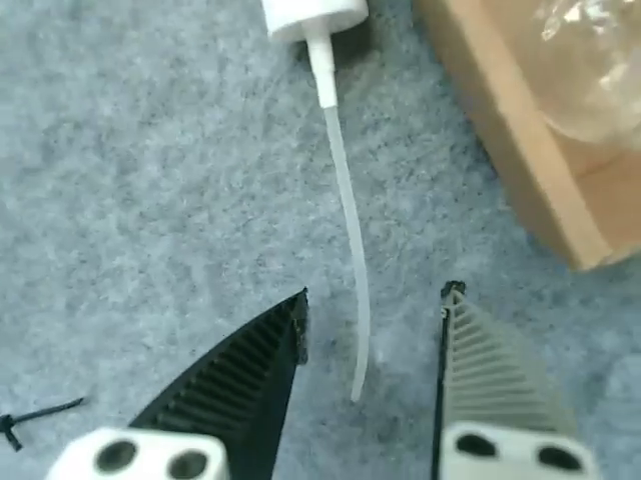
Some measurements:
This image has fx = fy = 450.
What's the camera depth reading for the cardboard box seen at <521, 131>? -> 7.6 centimeters
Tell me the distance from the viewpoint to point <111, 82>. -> 12.1 centimeters
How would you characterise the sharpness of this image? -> Slightly soft and blurry
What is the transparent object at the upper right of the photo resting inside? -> Box
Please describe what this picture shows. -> The picture shows two gripper fingers on either side of a thin translucent tube attached to a white cap, lying on a grey fabric-like surface near a brown box that holds a clear object.
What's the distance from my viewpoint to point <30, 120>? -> 12.7 centimeters
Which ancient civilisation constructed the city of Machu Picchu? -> Machu Picchu was constructed by the Inca civilisation.
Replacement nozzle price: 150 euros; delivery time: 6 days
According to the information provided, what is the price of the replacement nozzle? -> The replacement nozzle is priced at 150 euros.
